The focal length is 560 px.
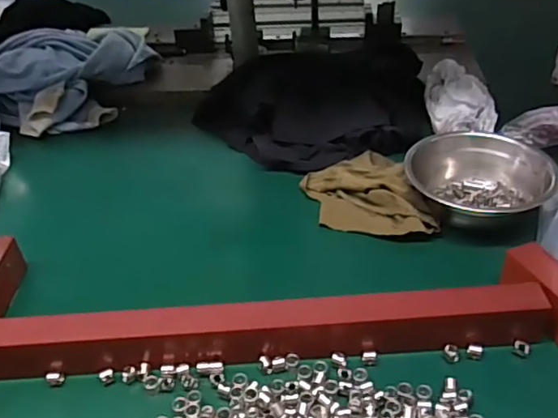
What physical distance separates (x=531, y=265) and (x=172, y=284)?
345mm

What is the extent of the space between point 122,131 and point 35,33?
0.661 feet

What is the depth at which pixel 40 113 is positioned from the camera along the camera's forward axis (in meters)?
0.667

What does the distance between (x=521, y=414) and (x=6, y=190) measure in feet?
1.795

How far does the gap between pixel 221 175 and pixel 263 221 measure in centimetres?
7.8

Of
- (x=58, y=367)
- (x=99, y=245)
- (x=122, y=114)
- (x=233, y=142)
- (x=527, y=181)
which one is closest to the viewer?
(x=58, y=367)

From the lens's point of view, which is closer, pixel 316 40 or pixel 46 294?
pixel 46 294

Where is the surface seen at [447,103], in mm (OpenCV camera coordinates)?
(181, -114, 602)

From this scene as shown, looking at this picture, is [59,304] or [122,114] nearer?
[59,304]

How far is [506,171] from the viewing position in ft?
1.668

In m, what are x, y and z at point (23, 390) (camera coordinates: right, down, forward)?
(-0.182, 0.130, 0.395)

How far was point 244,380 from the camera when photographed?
37.7 cm

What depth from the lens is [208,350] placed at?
397mm

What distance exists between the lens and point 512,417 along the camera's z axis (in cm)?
36.3

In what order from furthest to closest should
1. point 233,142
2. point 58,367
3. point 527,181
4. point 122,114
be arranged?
point 122,114 > point 233,142 > point 527,181 > point 58,367

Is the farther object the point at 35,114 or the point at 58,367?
the point at 35,114

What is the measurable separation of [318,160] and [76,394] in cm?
34.1

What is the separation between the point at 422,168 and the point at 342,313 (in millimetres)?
201

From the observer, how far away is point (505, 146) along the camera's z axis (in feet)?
1.655

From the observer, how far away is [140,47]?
766mm

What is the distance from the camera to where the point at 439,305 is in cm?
38.4

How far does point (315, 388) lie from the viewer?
0.369 metres

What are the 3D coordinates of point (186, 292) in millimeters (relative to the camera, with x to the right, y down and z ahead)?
(-97, 87, 583)
